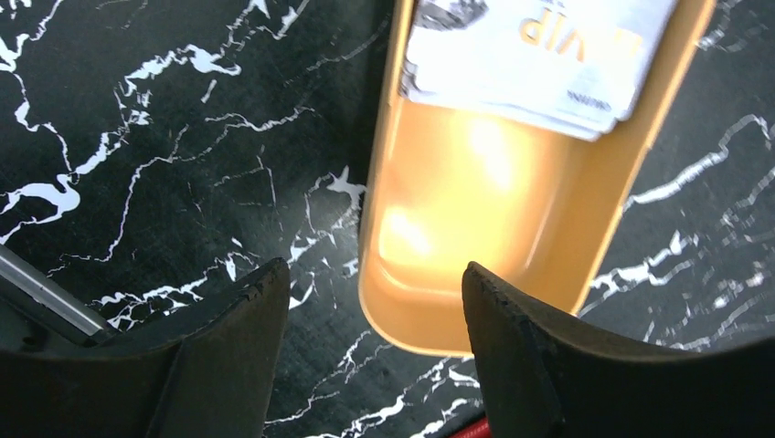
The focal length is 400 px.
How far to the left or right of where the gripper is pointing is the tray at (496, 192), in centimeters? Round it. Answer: About 6 cm to the right.
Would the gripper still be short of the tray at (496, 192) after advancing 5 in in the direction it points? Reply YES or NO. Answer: NO
